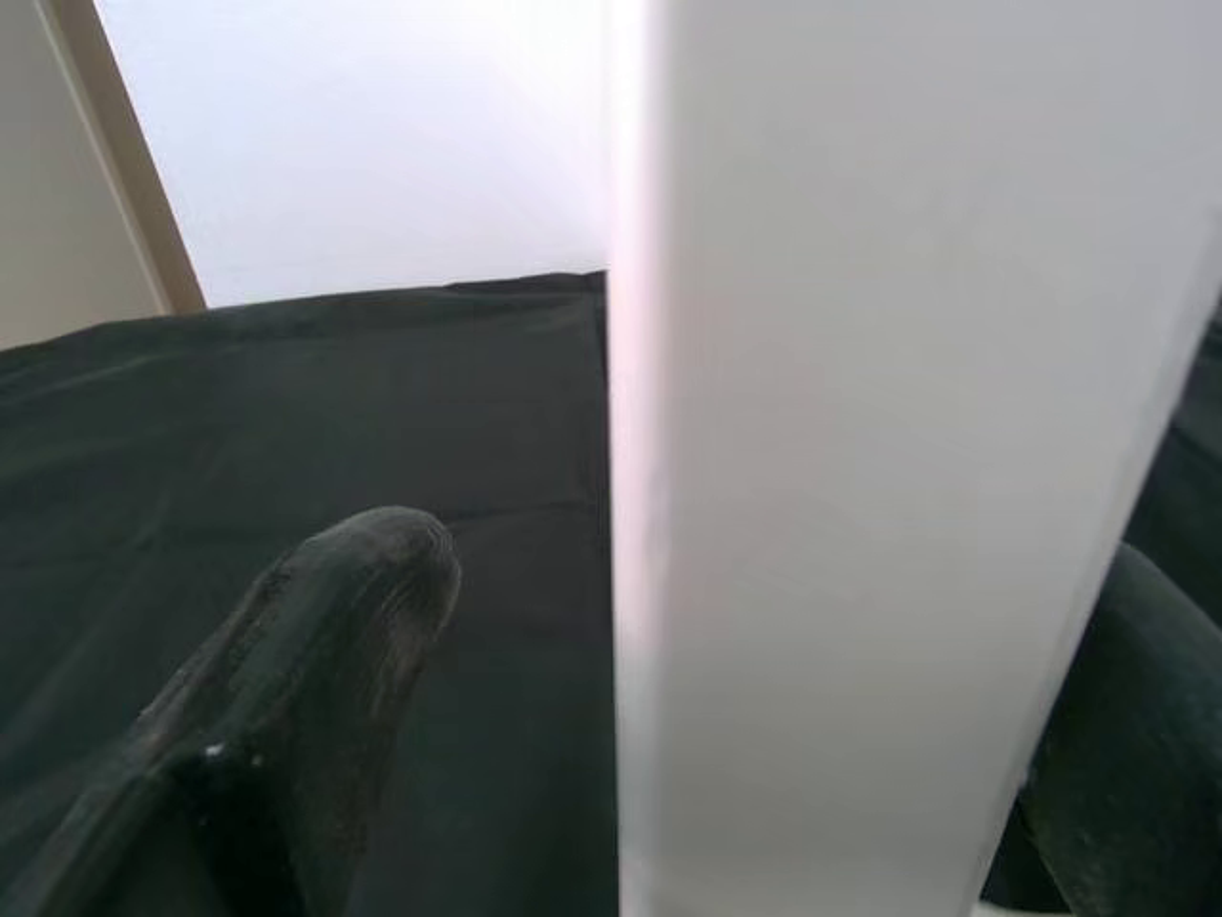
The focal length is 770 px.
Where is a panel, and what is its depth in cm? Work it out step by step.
Pixel: (860, 478)
Edge pixels: (611, 458), (1152, 458)
Apparent size = 1152 − 611 = 541 px
Physical size ≈ 4.1 cm
Distance from the camera = focal length × physical size / apparent size = 770 × 4.1 / 541 = 5.8 cm
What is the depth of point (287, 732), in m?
0.06
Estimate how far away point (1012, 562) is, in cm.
6.1
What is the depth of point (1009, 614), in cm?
6.3
